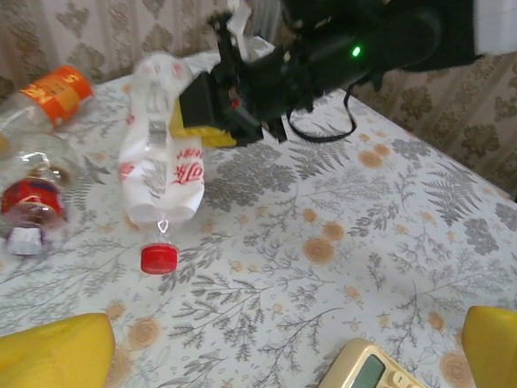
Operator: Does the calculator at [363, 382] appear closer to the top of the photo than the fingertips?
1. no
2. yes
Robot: 1. no
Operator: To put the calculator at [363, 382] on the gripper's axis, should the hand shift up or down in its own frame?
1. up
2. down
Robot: 2. down
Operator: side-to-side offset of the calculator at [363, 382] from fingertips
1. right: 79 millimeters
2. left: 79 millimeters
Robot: 1. right: 79 millimeters
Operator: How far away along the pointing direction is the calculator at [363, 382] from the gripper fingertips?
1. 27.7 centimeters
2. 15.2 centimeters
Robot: 2. 15.2 centimeters
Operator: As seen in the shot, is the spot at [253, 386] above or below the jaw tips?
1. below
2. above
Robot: 1. below
